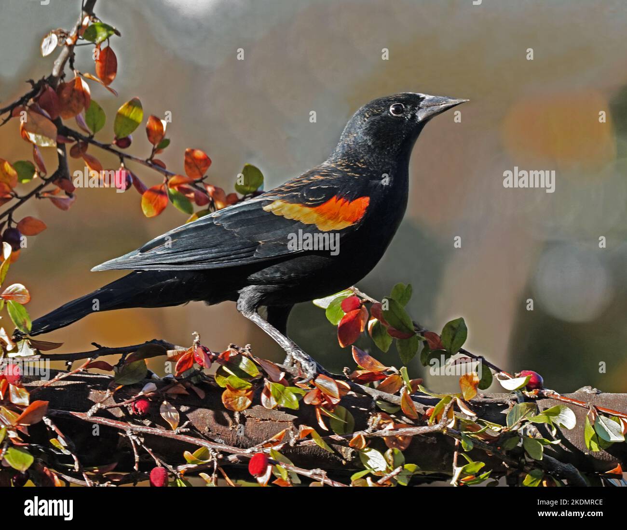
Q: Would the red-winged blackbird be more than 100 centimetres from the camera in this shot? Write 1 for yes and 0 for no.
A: 0
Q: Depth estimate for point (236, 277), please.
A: The depth is 46.5 centimetres.
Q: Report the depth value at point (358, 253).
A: The depth is 45.9 centimetres.
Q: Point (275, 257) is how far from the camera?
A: 45.9 centimetres or so.
